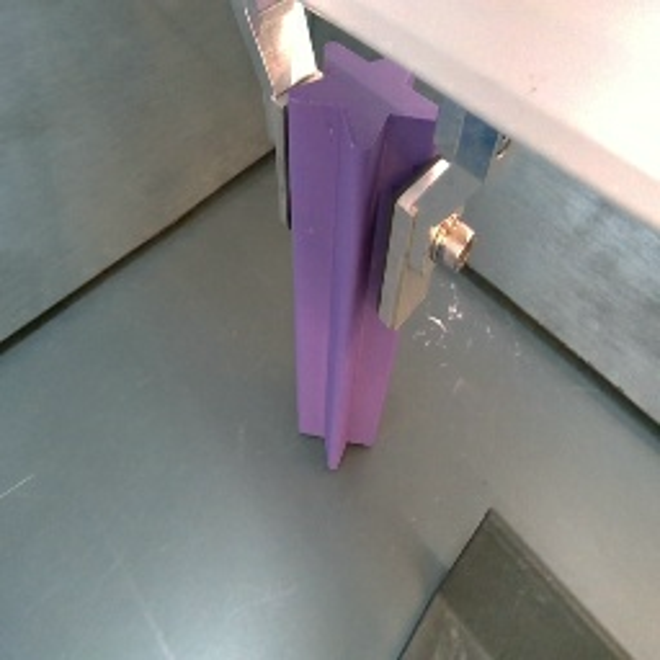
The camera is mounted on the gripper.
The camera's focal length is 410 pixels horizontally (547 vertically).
How far away from the viewer does the surface at (421, 70) sit?
a. 8.0 cm
b. 12.3 cm
a

Can you tell how far the surface at (504, 455) is from the camera?
a. 87.3 cm
b. 44.9 cm
c. 23.1 cm
d. 169.7 cm
c

Say which is nearer to the lens: the surface at (635, 519) or the surface at (491, 346).
a. the surface at (635, 519)
b. the surface at (491, 346)
a

How far does the camera sit from the surface at (32, 256)?
a. 44.9 cm
b. 24.8 cm
b

